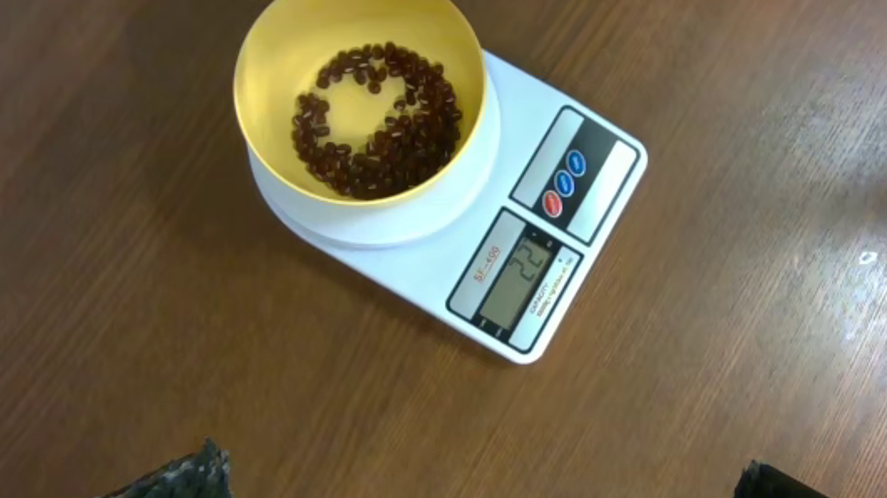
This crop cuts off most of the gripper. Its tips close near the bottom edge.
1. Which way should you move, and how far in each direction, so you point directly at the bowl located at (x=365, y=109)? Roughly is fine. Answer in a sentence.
The in-plane displacement between the gripper axis and the bowl located at (x=365, y=109) amounts to 3in to the left and 1in up.
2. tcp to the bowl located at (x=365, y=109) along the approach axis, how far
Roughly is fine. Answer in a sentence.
The forward offset of the bowl located at (x=365, y=109) from the gripper's fingertips along the tool axis is 10in.
